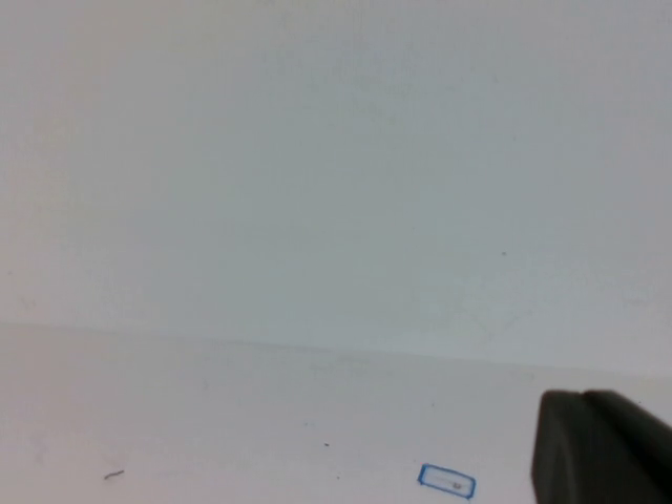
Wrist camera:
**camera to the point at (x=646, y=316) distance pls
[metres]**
0.554

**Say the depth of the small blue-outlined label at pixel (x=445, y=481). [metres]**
0.429

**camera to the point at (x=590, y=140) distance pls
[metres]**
0.491

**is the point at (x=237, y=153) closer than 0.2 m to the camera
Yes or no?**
no

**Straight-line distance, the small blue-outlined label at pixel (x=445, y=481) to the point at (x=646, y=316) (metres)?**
0.253

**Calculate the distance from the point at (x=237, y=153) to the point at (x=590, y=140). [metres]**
0.274

